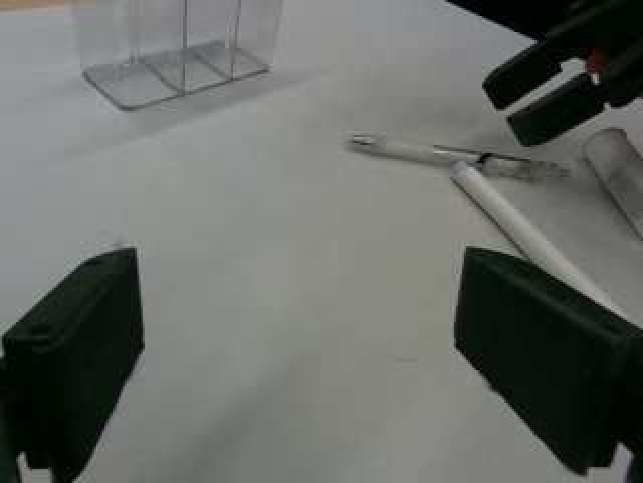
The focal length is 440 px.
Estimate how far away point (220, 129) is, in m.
0.27
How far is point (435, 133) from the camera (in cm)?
30.7
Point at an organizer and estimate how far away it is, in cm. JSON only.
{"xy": [163, 47], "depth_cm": 25.4}
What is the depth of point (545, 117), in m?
0.23
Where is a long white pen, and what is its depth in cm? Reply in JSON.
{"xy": [539, 248], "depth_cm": 22.2}
